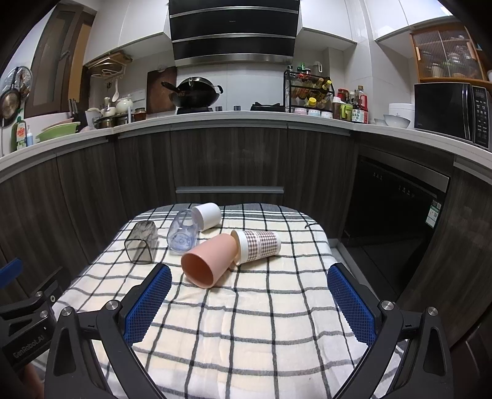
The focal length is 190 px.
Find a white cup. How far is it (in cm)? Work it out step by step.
Pixel: (207, 215)
Endpoints: (202, 204), (211, 227)
Apparent span = √((211 − 202)² + (227 − 204)²) = 25 px
True span ≈ 6.4 cm
Distance from the camera = focal length × true span / apparent span = 190 × 6.4 / 25 = 48.6 cm
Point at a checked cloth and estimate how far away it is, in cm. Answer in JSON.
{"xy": [269, 333], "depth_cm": 23.6}
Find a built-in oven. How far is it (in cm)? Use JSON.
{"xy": [397, 201], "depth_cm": 59.5}
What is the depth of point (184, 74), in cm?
115.1
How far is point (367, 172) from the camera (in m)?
0.80
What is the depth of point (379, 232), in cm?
72.1
